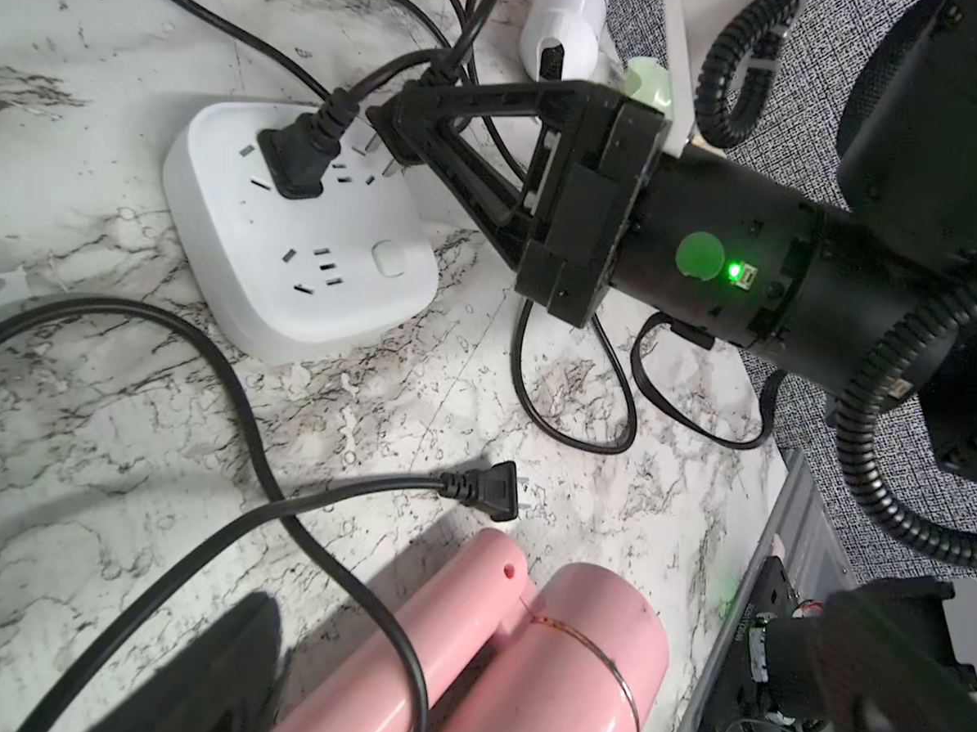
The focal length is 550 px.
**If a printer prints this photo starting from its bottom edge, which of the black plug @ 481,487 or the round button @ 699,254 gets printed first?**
the black plug

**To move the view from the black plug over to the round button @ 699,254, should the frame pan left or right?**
right

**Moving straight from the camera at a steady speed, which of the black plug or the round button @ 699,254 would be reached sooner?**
the round button

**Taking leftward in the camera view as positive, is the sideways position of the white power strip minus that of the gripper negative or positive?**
positive

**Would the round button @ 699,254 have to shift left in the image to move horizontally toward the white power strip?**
yes

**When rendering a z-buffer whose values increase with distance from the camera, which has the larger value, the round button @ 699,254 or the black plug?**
the black plug

